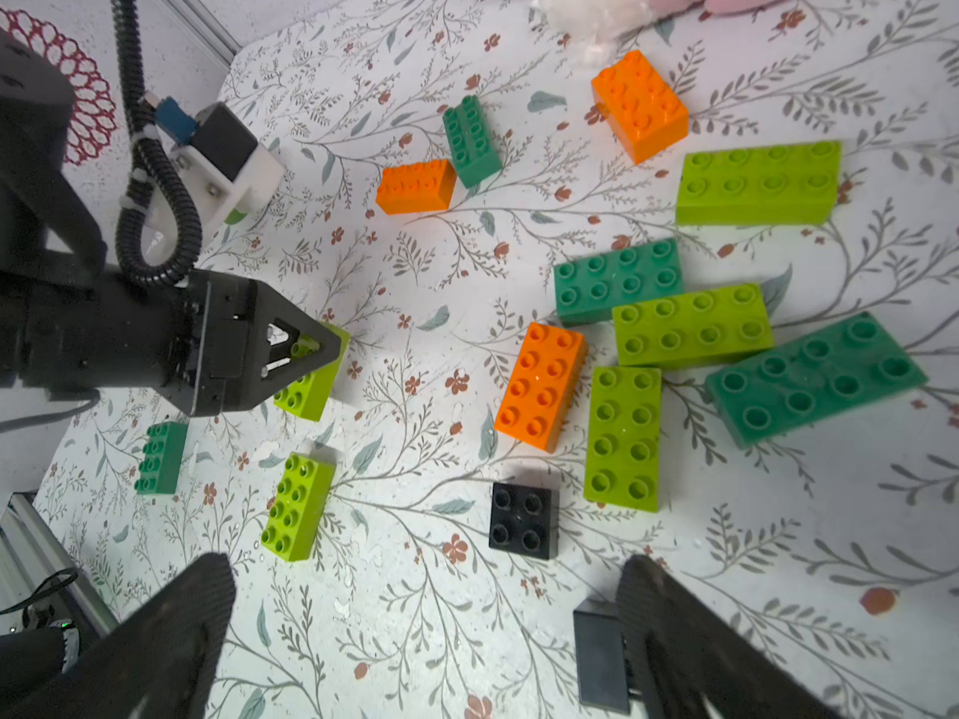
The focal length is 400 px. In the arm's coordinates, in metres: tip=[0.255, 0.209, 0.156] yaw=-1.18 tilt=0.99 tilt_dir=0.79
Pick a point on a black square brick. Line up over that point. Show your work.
Black square brick: at (523, 521)
Where the gripper would land: (572, 562)
Error right in the image: about -0.017 m
Error up in the image: about 0.018 m
Image right, in the arm's axes = (cos(yaw), sin(yaw)) = (cos(-1.18), sin(-1.18)) = (0.381, -0.925)
Image up, in the arm's axes = (-sin(yaw), cos(yaw)) = (0.925, 0.381)
Move = error right * image right + error up * image up = -0.017 * (0.381, -0.925) + 0.018 * (0.925, 0.381) = (0.010, 0.023) m
Target = tip + move = (0.255, 0.209) + (0.010, 0.023) = (0.265, 0.232) m
Distance to move = sqrt(0.010^2 + 0.023^2) = 0.025 m
Lined up before the move (within 0.02 m)? 0.025 >= 0.02, so no
